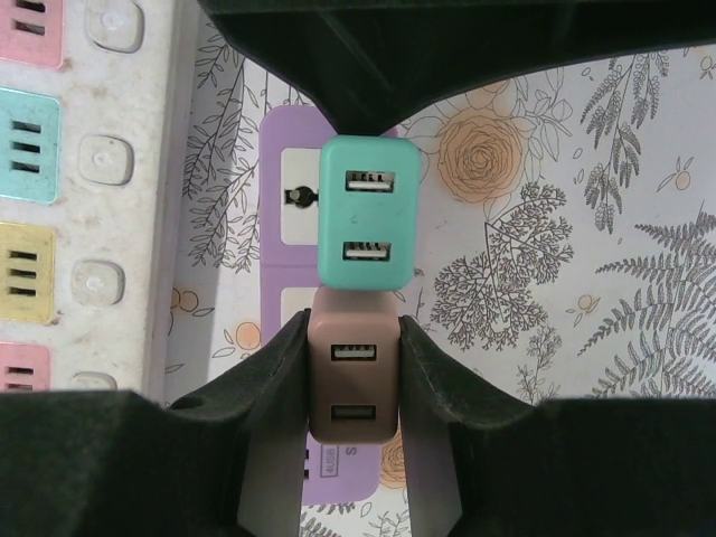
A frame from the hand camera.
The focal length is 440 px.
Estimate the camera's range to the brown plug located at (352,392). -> I'd say 12.2 cm.
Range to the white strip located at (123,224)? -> 14.9 cm or so.
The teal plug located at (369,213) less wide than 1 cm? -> no
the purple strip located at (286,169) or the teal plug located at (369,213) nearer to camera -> The teal plug is nearer.
